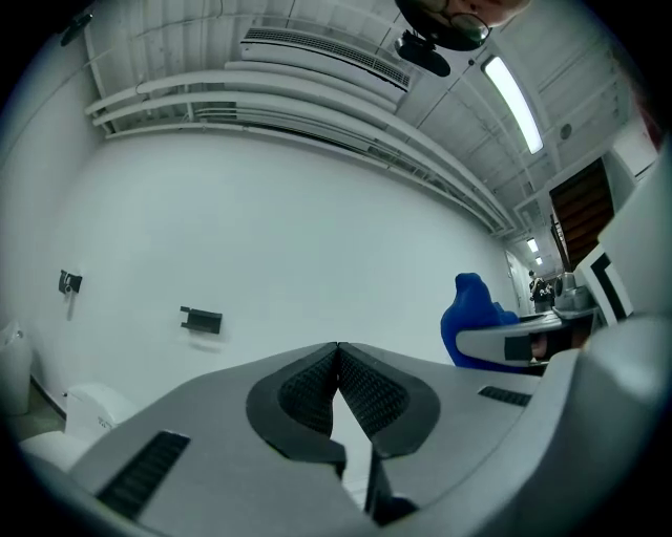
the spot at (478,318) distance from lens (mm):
124
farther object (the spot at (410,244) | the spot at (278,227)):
spot at (410,244)
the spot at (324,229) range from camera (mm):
1084
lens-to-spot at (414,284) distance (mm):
1198
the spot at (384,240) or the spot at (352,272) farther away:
spot at (384,240)
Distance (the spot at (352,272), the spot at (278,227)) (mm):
563
